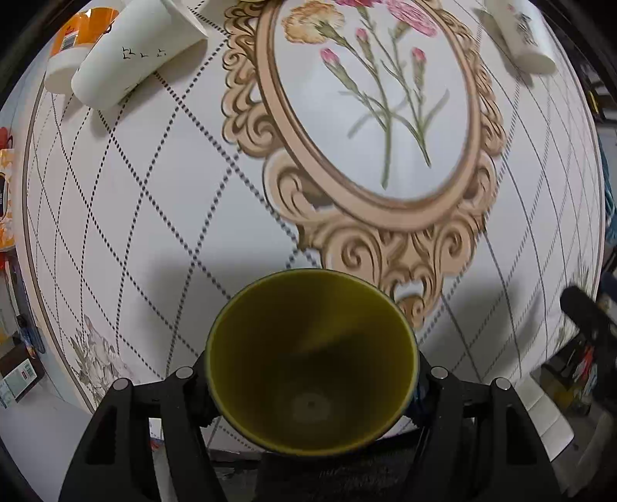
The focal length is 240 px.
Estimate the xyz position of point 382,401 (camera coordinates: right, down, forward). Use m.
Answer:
(0.029, 0.055, 0.079)

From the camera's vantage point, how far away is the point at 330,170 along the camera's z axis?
0.130 metres

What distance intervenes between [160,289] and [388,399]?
155 millimetres

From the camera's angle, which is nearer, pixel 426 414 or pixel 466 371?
pixel 426 414

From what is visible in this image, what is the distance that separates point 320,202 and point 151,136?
127mm

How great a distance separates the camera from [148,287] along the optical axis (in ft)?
0.468

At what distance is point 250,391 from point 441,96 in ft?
0.688

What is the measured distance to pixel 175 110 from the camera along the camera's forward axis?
0.375 ft

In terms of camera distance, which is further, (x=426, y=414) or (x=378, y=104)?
(x=378, y=104)

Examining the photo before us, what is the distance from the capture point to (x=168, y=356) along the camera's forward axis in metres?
0.157

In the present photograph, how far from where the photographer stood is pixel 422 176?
13.1 cm

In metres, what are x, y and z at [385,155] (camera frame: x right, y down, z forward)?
(0.045, -0.064, 0.128)

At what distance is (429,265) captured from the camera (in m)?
0.145

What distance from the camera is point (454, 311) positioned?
155mm

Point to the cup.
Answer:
(311, 361)

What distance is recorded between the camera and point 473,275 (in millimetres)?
149

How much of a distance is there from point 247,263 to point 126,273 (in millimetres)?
101
